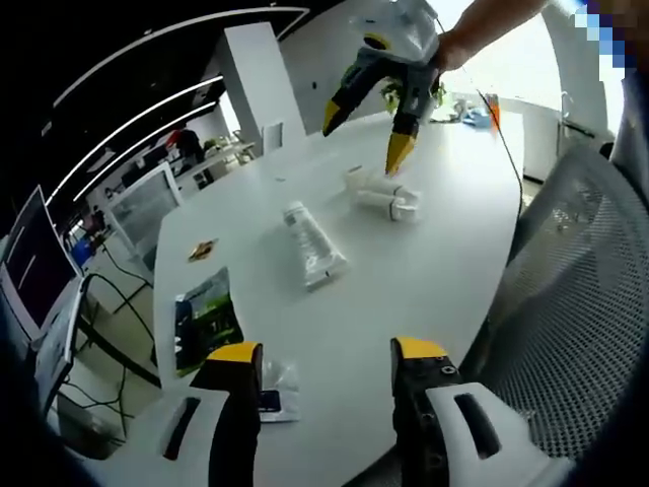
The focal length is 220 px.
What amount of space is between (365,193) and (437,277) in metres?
0.184

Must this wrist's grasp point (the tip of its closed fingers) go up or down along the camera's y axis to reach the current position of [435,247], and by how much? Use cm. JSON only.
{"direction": "up", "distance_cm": 4.6}

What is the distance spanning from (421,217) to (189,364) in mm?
376

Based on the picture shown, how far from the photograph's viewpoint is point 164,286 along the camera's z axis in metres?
0.340

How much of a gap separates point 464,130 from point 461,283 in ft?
2.629

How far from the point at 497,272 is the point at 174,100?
5888mm

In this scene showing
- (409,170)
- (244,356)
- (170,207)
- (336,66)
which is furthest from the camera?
(336,66)

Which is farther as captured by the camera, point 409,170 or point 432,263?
point 409,170

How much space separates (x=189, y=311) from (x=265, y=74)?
3.099m

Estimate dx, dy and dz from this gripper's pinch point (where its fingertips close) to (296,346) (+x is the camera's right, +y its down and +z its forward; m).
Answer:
(-0.029, 0.051, 0.069)

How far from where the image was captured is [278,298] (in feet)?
0.818

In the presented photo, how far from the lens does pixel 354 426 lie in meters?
0.121

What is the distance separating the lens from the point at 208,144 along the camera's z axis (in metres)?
4.003

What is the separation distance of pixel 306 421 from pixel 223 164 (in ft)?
14.398

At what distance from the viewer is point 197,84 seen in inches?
120.44

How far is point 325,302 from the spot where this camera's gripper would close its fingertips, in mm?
105

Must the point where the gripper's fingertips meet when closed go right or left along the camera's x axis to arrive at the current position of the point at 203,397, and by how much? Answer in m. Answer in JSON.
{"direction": "left", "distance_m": 0.042}

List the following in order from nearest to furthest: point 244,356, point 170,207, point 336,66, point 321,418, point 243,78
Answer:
point 244,356 < point 321,418 < point 170,207 < point 243,78 < point 336,66

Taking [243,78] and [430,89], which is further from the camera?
[243,78]

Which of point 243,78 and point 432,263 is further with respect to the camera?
point 243,78

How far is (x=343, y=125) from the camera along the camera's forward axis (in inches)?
48.59

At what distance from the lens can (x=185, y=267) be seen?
0.374m

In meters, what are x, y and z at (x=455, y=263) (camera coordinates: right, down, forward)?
(0.147, 0.023, 0.217)

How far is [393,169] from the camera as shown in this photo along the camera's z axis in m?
0.208

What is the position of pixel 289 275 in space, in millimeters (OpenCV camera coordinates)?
(-52, 42, 278)

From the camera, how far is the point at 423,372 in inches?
2.66

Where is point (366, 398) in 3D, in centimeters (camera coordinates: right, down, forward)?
(3.0, 12.5, 13.9)
